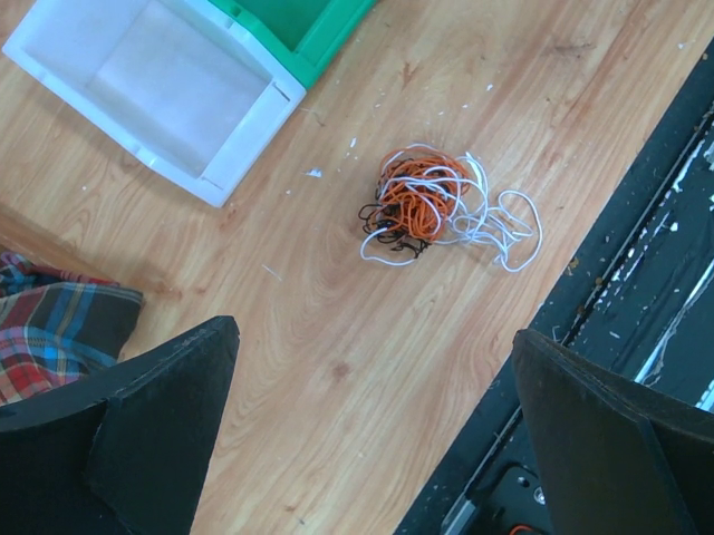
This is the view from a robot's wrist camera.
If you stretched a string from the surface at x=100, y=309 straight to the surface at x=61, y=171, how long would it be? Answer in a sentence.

The direct distance between the surface at x=100, y=309 and the surface at x=61, y=171 works out to 16.7 centimetres.

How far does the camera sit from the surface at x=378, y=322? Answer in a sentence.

The surface at x=378, y=322 has a depth from the camera of 41.7 centimetres.

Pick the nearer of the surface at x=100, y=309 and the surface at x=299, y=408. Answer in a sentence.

Comparing the surface at x=100, y=309 and the surface at x=299, y=408, the smaller distance from the camera belongs to the surface at x=100, y=309.

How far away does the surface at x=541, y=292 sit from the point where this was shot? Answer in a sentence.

The surface at x=541, y=292 lies at roughly 40.6 centimetres from the camera.

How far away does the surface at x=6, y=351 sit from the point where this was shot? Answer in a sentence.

The depth at the surface at x=6, y=351 is 31.0 centimetres.

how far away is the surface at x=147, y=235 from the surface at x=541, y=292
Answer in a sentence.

The Euclidean distance from the surface at x=541, y=292 to the surface at x=147, y=235 measures 34.8 centimetres.

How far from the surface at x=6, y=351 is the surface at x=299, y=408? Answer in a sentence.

The real-world distance between the surface at x=299, y=408 and the surface at x=6, y=351 is approximately 21.8 centimetres.

